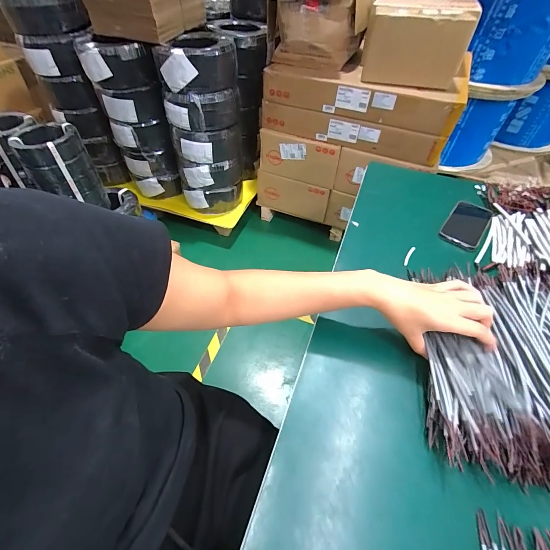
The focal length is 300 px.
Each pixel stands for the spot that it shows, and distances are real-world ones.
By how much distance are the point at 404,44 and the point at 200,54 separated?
78.4cm

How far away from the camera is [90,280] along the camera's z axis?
201 mm

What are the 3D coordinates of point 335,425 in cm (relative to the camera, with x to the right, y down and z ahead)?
(7.5, 18.8, 39.4)

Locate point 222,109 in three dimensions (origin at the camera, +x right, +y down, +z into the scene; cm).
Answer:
(-23.0, -71.6, 127.1)

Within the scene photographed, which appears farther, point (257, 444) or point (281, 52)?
point (281, 52)

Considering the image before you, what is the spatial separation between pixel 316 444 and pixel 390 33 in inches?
54.93

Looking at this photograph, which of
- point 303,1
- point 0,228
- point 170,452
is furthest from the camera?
point 303,1

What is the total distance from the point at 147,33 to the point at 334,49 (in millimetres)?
763

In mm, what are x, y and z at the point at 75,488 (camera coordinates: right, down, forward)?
(-137, 146, 210)

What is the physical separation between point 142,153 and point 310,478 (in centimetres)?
158.6

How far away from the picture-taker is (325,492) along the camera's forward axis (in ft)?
1.151

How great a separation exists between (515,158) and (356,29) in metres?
1.669

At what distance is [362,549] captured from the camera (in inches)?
12.64

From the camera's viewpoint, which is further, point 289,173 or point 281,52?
point 289,173

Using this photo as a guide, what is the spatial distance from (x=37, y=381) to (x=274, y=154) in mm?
1443

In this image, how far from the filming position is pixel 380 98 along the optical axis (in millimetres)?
1130

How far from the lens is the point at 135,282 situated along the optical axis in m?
0.245

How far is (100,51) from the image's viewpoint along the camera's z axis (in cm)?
115.4

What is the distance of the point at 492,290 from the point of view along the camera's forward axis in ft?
1.550

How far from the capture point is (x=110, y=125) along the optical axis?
1.427 meters

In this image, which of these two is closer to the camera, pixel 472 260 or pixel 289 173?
pixel 472 260

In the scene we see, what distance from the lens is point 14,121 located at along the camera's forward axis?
97.8 centimetres

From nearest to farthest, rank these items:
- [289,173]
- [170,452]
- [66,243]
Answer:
[66,243] < [170,452] < [289,173]
